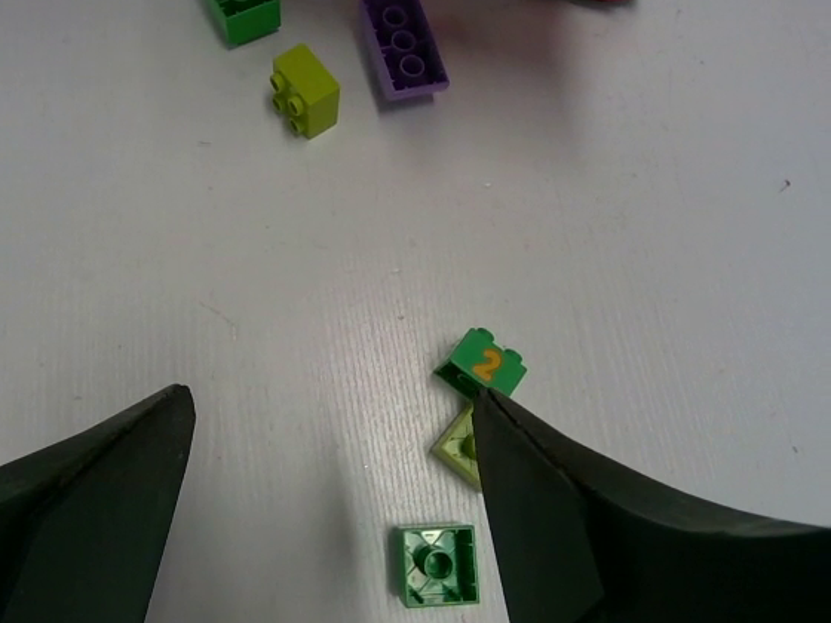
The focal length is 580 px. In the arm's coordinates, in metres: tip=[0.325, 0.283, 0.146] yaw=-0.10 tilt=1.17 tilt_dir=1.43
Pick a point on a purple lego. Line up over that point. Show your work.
Purple lego: at (401, 42)
Where the gripper would land: (311, 448)
Offset right in the picture: about 0.041 m
Offset up in the picture: about 0.216 m
Picture right, in the arm's axes = (cos(yaw), sin(yaw)) = (cos(-0.10), sin(-0.10)) = (0.995, -0.100)
Picture up, in the arm's axes = (-sin(yaw), cos(yaw)) = (0.100, 0.995)
Move = offset right * picture right + offset up * picture up = 0.041 * (0.995, -0.100) + 0.216 * (0.100, 0.995) = (0.062, 0.211) m
New position = tip + move = (0.325, 0.283) + (0.062, 0.211) = (0.387, 0.494) m
Length of the move = sqrt(0.062^2 + 0.211^2) = 0.220 m
Lined up before moving (within 0.02 m)? 0.220 >= 0.02, so no
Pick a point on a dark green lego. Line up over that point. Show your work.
Dark green lego: at (477, 364)
Where the gripper would land: (311, 448)
Offset right in the picture: about 0.071 m
Offset up in the picture: about 0.035 m
Picture right, in the arm's axes = (cos(yaw), sin(yaw)) = (cos(-0.10), sin(-0.10)) = (0.995, -0.100)
Picture up, in the arm's axes = (-sin(yaw), cos(yaw)) = (0.100, 0.995)
Move = offset right * picture right + offset up * picture up = 0.071 * (0.995, -0.100) + 0.035 * (0.100, 0.995) = (0.074, 0.028) m
New position = tip + move = (0.325, 0.283) + (0.074, 0.028) = (0.399, 0.311) m
Length of the move = sqrt(0.074^2 + 0.028^2) = 0.079 m
Lined up before moving (within 0.02 m)? 0.079 >= 0.02, so no
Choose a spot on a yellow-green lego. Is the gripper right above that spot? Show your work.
Yellow-green lego: at (304, 86)
Where the gripper would land: (311, 448)
Offset right in the picture: about -0.010 m
Offset up in the picture: about 0.172 m
Picture right, in the arm's axes = (cos(yaw), sin(yaw)) = (cos(-0.10), sin(-0.10)) = (0.995, -0.100)
Picture up, in the arm's axes = (-sin(yaw), cos(yaw)) = (0.100, 0.995)
Move = offset right * picture right + offset up * picture up = -0.010 * (0.995, -0.100) + 0.172 * (0.100, 0.995) = (0.007, 0.172) m
New position = tip + move = (0.325, 0.283) + (0.007, 0.172) = (0.332, 0.455) m
Length of the move = sqrt(0.007^2 + 0.172^2) = 0.172 m
Lined up (within 0.02 m)? 0.172 >= 0.02, so no
